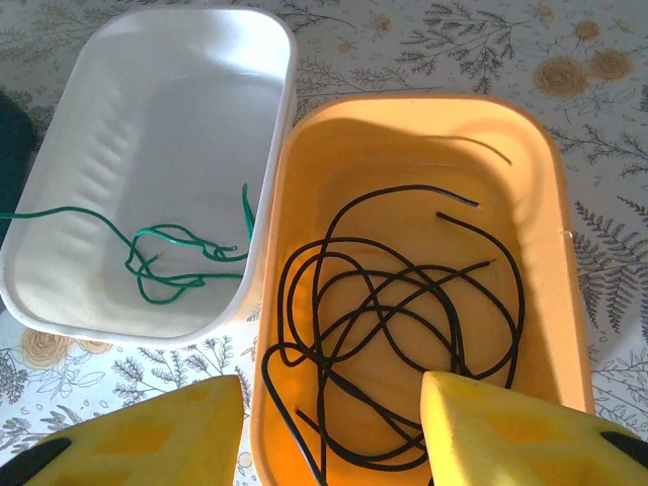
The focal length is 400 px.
From this vantage point, how far off is point (185, 403)? (in mm) Number only.
75
From this vantage point, how far off is point (398, 71)? (in mm) Number only.
333
From this vantage point, how far off is point (437, 382)? (in mm) Number only.
83
From this vantage point, how far off is point (567, 244)? (in mm) Number only.
207
From this vantage point, how far off is point (428, 221)? (in mm) Number only.
284
From this vantage point, how far off is point (116, 265)? (in mm) Number only.
300
